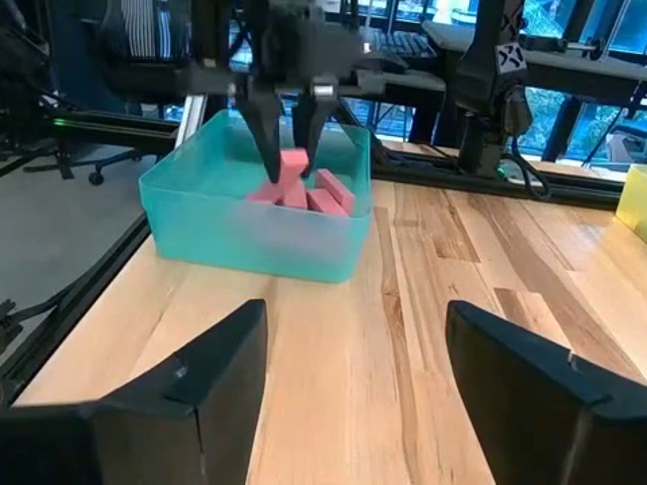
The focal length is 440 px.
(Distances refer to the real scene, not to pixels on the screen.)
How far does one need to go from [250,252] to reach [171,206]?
7.1cm

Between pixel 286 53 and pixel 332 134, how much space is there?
201 millimetres

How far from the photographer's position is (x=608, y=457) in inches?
2.20

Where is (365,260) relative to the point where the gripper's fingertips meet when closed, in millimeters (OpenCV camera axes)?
(28, -2, 298)

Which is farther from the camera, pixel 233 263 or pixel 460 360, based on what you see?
pixel 233 263

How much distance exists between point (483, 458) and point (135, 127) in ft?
1.853

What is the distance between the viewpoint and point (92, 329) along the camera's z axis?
29.1 centimetres

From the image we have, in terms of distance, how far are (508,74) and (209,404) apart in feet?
1.817

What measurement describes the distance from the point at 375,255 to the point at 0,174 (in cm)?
272.2

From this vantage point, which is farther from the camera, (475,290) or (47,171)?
(47,171)

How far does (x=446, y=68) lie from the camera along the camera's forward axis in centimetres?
92.2

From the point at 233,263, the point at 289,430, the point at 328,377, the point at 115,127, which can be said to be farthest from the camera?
the point at 115,127

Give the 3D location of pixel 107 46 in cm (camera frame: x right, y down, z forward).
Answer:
(-108.9, -98.8, 219.4)

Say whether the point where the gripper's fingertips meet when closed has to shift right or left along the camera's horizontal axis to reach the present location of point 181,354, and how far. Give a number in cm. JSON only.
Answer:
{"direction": "left", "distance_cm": 3.6}

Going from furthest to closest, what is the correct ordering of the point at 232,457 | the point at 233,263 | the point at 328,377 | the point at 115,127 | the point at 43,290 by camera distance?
the point at 43,290 > the point at 115,127 > the point at 233,263 > the point at 328,377 > the point at 232,457

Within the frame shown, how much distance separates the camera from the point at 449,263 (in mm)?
420

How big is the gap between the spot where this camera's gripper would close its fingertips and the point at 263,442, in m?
0.160

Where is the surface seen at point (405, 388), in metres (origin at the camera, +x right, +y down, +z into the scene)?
(0.052, 0.093, 0.279)

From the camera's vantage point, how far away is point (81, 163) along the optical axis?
2633mm

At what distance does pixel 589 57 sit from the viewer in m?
0.915

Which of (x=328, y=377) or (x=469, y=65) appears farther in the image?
(x=469, y=65)

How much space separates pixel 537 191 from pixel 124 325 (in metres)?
0.525

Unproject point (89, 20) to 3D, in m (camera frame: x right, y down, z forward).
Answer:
(-1.143, -1.084, 2.126)

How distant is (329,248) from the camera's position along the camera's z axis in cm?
35.0

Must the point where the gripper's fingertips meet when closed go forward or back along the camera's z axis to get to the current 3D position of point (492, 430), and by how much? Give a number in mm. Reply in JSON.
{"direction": "back", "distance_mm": 24}

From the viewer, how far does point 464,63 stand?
20.63 inches

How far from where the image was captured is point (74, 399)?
244 millimetres
